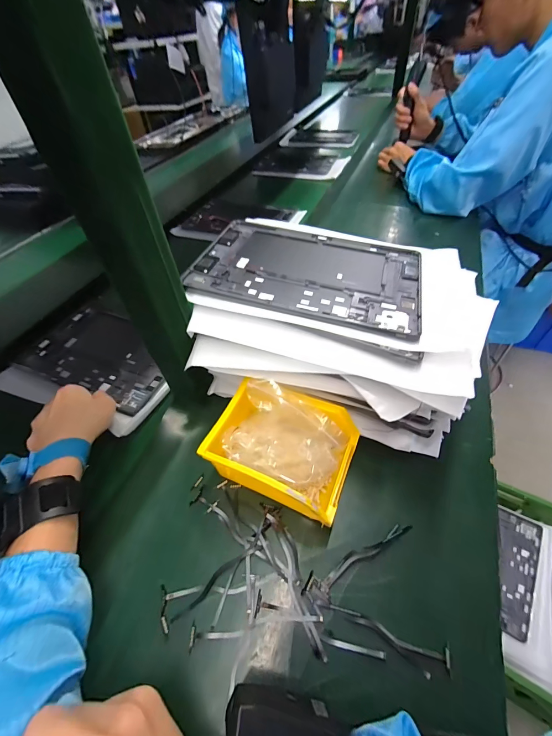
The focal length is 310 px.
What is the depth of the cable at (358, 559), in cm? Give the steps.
Edges: (322, 590), (409, 525)
Actual size ≈ 10.5 cm
Size in pixels = sqrt((409 - 322)^2 + (590 - 525)^2) = 109 px
Distance = focal length * actual size / size in pixels = 310 * 10.5 / 109 = 29.9 cm
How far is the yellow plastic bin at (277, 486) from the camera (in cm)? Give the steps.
Edges: (201, 442), (337, 507)
Actual size ≈ 16.0 cm
Size in pixels = sqrt((337 - 201)^2 + (507 - 442)^2) = 151 px
Distance = focal length * actual size / size in pixels = 310 * 16.0 / 151 = 32.8 cm
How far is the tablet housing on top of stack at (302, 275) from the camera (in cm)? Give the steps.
Edges: (182, 277), (421, 331)
Actual size ≈ 29.0 cm
Size in pixels = sqrt((421 - 182)^2 + (331 - 277)^2) = 245 px
Distance = focal length * actual size / size in pixels = 310 * 29.0 / 245 = 36.7 cm
